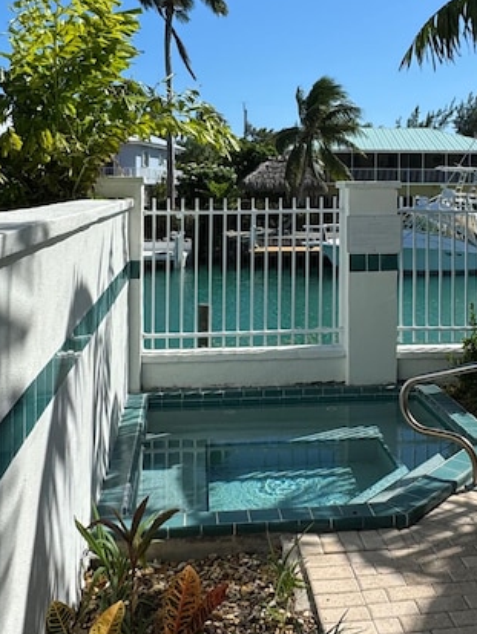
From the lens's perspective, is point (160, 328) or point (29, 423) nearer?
point (29, 423)

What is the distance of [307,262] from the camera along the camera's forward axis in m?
8.24

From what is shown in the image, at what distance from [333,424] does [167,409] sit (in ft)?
5.29

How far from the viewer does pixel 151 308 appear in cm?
824

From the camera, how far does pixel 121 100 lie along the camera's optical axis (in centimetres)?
587

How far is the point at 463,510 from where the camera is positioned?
5005 millimetres

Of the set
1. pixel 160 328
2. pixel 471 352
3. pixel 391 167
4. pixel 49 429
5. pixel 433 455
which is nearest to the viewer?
pixel 49 429

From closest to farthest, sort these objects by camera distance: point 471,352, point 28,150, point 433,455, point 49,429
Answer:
1. point 49,429
2. point 28,150
3. point 433,455
4. point 471,352

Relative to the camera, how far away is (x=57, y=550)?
3.43 metres

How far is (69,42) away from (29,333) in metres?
3.77

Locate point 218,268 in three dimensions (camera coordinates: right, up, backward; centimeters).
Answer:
(-44, 112, -1711)

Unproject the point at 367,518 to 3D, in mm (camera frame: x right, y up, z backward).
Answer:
(782, -1183, -4767)

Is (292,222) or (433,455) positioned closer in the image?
(433,455)

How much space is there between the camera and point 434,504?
16.5 feet

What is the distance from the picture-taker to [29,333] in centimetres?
262

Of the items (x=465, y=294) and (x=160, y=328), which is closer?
(x=465, y=294)

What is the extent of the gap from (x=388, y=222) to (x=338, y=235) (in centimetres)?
75

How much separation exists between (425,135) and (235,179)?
1490cm

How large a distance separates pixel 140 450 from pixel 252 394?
177 centimetres

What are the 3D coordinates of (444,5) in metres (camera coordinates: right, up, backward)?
(2.31, 3.49, -7.92)

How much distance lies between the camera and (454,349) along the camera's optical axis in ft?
26.0

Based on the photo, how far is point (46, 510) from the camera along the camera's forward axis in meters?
3.19

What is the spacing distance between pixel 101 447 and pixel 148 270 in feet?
15.1
